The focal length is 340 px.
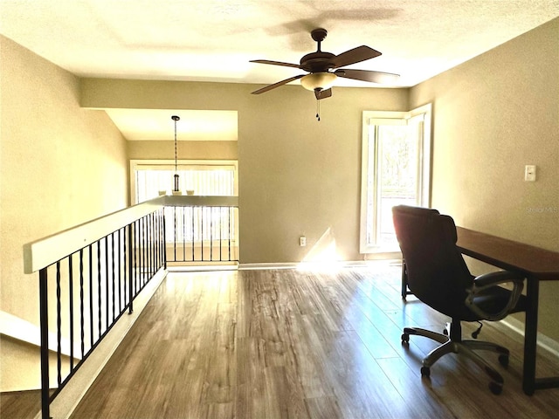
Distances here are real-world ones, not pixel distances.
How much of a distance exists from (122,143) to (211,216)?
1.95 meters

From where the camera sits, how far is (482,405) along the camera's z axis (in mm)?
1847

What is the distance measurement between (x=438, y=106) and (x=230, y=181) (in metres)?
3.71

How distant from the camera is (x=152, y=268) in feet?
13.2

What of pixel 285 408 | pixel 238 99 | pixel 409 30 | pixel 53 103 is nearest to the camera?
pixel 285 408

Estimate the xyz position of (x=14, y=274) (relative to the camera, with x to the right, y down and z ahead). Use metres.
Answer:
(-2.31, 0.57, 2.98)

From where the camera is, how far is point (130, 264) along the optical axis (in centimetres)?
290

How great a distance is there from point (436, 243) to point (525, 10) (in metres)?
1.80

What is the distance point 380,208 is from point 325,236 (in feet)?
2.84

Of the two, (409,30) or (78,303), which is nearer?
(409,30)

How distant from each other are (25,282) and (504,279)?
3787mm

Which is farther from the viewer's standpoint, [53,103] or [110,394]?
[53,103]

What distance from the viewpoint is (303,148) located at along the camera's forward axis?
4496 mm

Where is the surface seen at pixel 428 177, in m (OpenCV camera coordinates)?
(1.83, -0.39, 4.21)

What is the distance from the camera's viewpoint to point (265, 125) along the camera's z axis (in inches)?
173

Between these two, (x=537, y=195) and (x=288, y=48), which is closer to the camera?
(x=537, y=195)

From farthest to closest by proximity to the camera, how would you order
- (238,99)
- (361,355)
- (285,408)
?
1. (238,99)
2. (361,355)
3. (285,408)

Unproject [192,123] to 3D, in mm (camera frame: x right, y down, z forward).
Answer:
(-1343, -1329, 5301)

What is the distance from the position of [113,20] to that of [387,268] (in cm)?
396

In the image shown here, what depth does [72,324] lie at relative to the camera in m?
1.89

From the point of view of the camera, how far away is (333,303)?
3.29 metres

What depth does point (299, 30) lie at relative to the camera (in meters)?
2.75

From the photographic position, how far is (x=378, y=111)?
4574 millimetres
